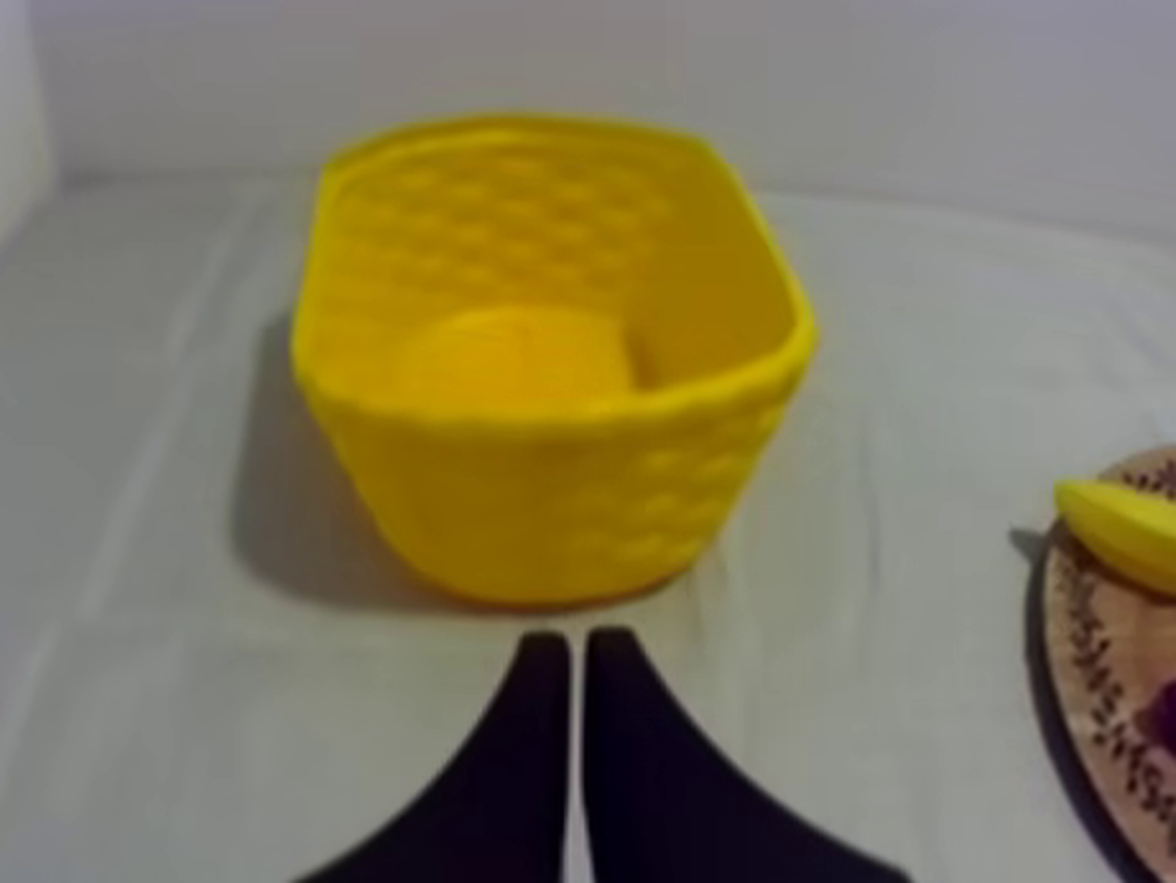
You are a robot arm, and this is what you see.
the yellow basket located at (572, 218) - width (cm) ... 18.2
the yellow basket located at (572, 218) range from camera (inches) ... 19.8
